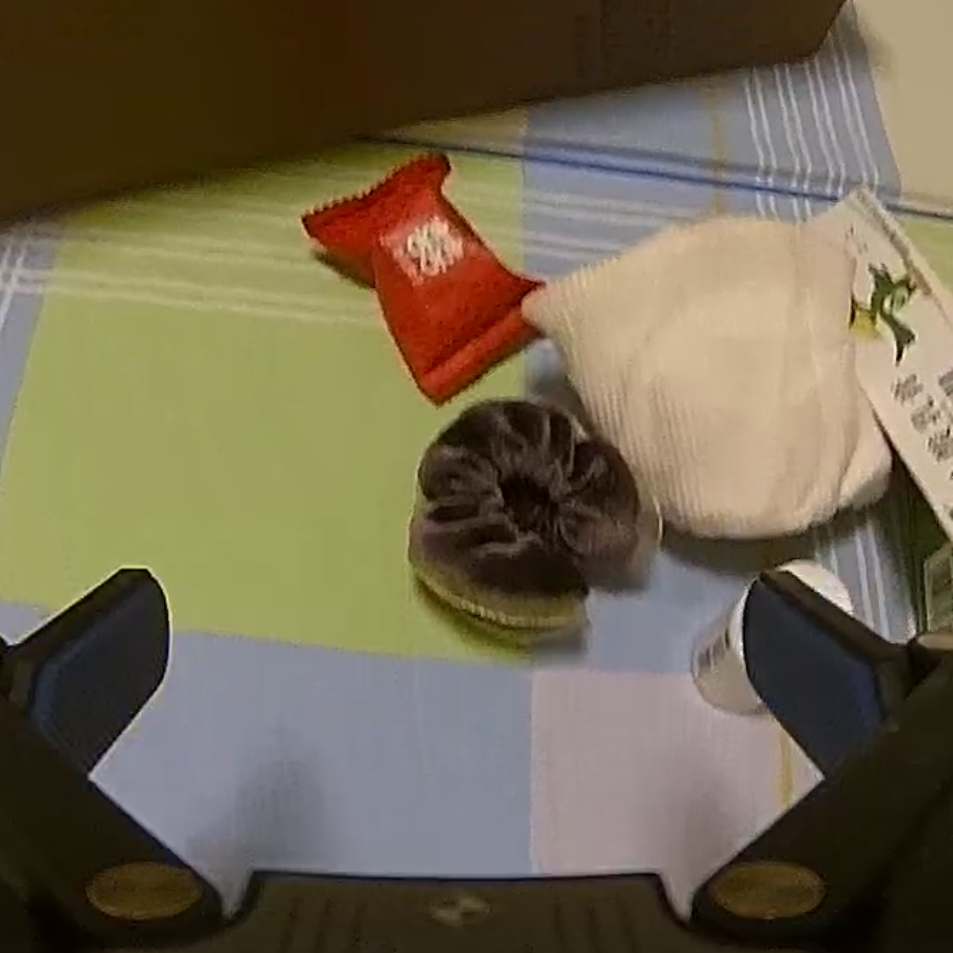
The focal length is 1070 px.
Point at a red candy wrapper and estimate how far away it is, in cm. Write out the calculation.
Pixel: (425, 270)
Endpoints: (370, 189), (499, 363)
Span in pixels = sqrt((499 - 370)^2 + (363 - 189)^2) = 217 px
Real span: about 6.5 cm
Distance = focal length * real span / span in pixels = 1070 * 6.5 / 217 = 32.1 cm
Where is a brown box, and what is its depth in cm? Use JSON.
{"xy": [340, 23], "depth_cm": 29.9}
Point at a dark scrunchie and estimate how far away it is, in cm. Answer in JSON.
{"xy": [518, 514], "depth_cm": 26.4}
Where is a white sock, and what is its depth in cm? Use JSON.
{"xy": [719, 378], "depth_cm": 26.4}
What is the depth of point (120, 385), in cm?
29.5
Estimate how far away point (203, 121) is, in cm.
31.5
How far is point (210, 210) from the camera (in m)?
0.332
